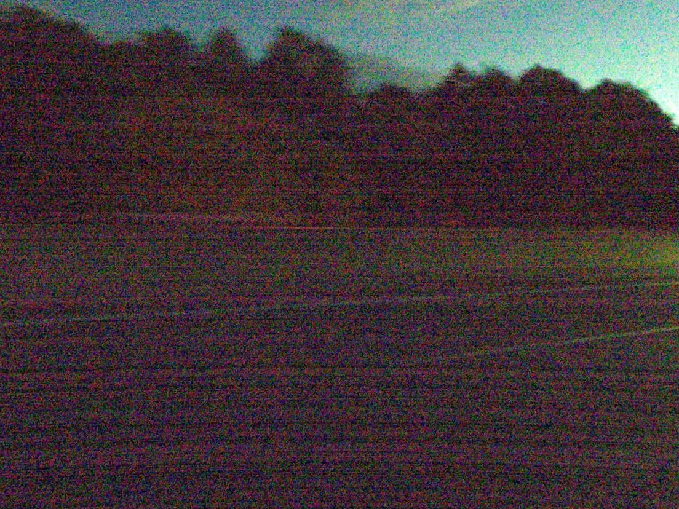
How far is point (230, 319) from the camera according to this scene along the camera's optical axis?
836 centimetres

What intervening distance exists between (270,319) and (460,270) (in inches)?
235

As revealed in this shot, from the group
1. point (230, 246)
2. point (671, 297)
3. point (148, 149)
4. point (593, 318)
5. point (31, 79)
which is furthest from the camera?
point (31, 79)

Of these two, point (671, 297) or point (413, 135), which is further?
point (413, 135)

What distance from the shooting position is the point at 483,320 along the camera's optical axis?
8.96 m

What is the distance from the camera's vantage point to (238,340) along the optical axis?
7.13 metres

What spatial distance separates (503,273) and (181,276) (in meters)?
7.34

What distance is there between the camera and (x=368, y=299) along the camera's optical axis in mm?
10815

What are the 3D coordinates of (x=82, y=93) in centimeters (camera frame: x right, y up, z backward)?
(-2504, 1499, -5779)

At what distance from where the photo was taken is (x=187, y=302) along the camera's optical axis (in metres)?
9.85

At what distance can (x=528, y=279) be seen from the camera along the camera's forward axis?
14.0m

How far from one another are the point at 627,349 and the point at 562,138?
73.3 metres

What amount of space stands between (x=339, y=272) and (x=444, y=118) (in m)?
67.7

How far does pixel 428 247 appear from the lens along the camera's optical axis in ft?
41.8

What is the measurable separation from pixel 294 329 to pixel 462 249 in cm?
640

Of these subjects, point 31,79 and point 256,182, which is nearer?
point 256,182

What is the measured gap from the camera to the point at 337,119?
6387cm

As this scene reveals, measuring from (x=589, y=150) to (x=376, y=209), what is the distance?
31051mm

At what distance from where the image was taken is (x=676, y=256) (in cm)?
1735

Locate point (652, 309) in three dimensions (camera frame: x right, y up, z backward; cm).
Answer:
(538, -90, -1054)

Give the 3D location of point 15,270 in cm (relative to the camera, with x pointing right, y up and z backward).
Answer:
(-468, -21, -872)

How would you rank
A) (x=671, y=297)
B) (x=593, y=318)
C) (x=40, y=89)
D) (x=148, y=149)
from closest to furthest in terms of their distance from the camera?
1. (x=593, y=318)
2. (x=671, y=297)
3. (x=148, y=149)
4. (x=40, y=89)
